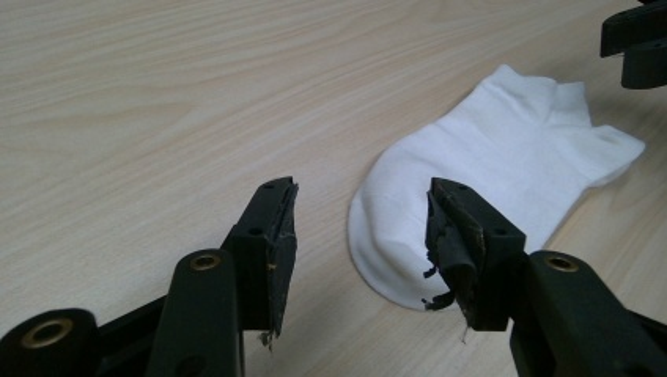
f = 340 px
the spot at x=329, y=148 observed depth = 17 cm
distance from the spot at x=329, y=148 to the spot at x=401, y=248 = 6 cm
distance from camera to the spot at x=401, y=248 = 15 cm
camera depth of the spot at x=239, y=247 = 7 cm
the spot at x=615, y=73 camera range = 28 cm
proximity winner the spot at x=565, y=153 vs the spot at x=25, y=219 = the spot at x=25, y=219
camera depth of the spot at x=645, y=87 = 18 cm
